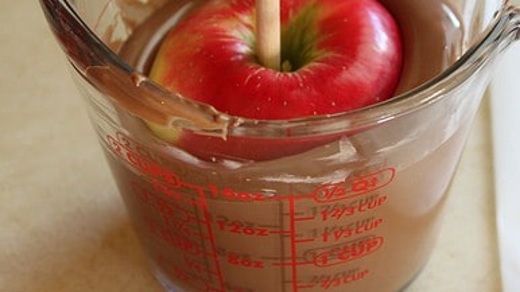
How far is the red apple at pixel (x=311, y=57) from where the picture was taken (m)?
0.409

